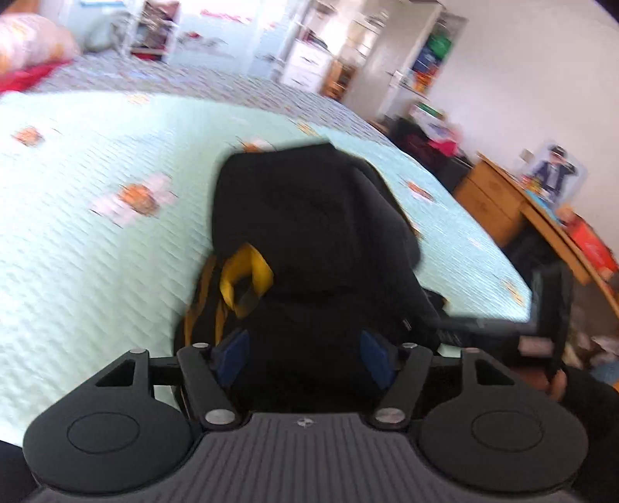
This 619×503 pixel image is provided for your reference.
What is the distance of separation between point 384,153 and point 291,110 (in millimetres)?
391

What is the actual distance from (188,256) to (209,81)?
3.298 ft

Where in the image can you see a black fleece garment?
(317, 231)

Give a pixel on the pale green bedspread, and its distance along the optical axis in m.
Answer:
[96,231], 0.259 m

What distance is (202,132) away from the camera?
0.546m

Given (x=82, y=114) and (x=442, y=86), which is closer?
(x=82, y=114)

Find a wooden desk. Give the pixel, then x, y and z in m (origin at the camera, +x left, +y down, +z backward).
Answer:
(522,216), at (-1.208, -0.251, -1.246)

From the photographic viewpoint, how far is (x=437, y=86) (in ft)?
7.203

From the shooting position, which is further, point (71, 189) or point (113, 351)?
point (71, 189)

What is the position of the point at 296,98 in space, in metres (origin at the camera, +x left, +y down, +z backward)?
(0.041, -0.782, -1.218)

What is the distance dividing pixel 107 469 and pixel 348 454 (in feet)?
0.176

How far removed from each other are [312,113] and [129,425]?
3.990 feet

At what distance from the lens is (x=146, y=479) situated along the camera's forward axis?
39mm

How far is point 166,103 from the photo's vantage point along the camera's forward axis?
0.614 m

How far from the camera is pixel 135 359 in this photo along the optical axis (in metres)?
0.079

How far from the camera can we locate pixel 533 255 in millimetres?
1259

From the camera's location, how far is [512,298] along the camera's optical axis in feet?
1.899

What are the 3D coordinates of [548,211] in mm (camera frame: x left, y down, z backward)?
(-1301, -270, -1101)

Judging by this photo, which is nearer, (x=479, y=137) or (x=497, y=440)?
(x=497, y=440)

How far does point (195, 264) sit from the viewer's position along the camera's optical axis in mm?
291
